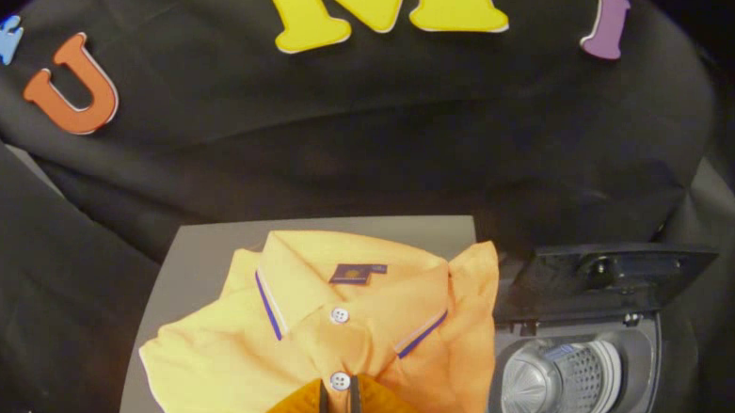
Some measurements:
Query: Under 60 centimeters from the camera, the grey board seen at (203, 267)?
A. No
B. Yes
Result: B
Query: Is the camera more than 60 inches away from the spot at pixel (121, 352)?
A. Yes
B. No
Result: B
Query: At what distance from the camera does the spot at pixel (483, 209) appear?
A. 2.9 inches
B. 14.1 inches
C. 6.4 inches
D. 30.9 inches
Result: D
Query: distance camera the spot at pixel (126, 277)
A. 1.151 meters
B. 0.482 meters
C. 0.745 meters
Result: C
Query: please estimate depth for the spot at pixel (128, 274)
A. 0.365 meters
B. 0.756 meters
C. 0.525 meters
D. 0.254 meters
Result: B
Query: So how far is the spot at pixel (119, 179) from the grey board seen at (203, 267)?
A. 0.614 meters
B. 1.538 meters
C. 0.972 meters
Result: A
